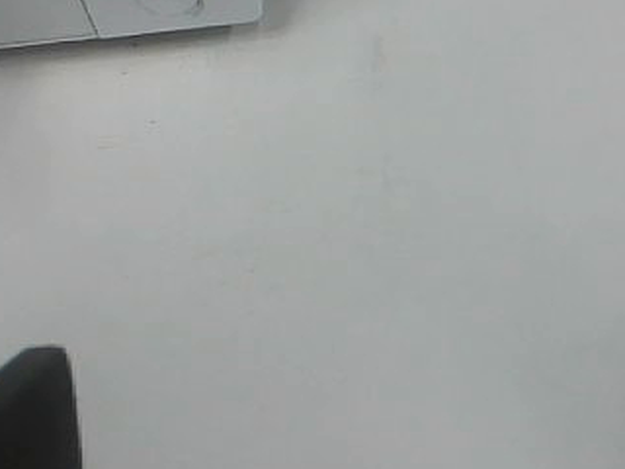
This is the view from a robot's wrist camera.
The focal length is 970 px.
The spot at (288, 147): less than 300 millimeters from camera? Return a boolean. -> false
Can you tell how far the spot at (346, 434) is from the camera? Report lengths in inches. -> 15.2 inches
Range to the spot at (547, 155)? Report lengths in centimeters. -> 45.0 centimeters
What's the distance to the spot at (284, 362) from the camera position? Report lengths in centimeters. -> 41.0 centimeters
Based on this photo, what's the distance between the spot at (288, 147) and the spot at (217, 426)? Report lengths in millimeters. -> 145 millimeters
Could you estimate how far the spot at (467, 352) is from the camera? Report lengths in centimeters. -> 39.9 centimeters
